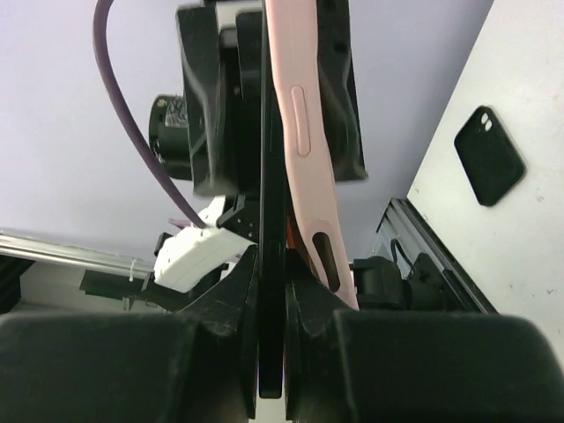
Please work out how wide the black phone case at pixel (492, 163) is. Edge to edge, the black phone case at pixel (492, 163) spans 8.0 centimetres.
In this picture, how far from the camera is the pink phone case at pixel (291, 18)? The distance from the camera to the pink phone case at pixel (291, 18) is 9.6 centimetres.
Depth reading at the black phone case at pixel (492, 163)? From where the picture was taken, the black phone case at pixel (492, 163) is about 47.2 centimetres away.
